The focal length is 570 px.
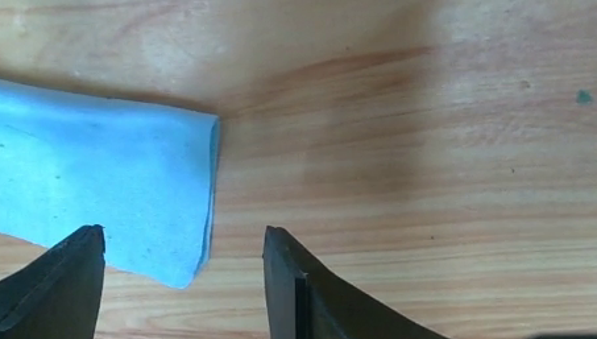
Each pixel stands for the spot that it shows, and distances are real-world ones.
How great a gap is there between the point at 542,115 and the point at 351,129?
45 mm

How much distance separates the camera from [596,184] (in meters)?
0.155

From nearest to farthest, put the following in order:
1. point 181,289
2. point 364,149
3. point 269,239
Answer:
point 269,239
point 364,149
point 181,289

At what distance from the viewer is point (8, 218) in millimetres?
186

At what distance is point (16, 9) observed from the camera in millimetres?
151

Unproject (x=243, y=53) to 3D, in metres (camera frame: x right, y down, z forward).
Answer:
(-0.015, -0.031, 0.149)

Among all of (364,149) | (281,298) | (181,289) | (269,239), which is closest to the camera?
(281,298)

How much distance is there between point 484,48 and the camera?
142mm

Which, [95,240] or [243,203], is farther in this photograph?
[243,203]

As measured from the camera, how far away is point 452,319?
0.599ft

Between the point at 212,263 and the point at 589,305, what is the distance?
0.110 m

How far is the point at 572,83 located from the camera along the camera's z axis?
144 mm

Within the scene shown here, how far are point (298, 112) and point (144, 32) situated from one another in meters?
0.047

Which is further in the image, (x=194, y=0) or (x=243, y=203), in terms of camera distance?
(x=243, y=203)

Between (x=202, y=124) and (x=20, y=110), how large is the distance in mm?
55

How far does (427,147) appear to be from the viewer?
0.156 metres

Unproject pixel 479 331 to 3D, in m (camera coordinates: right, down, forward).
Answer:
(0.054, 0.049, 0.183)

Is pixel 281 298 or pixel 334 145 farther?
pixel 334 145

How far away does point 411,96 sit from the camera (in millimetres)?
150

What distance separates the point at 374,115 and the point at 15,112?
103mm

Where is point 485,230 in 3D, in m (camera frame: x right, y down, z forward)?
(0.050, 0.017, 0.166)

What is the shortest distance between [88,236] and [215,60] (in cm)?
5.8

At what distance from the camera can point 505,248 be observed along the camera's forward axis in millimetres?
168
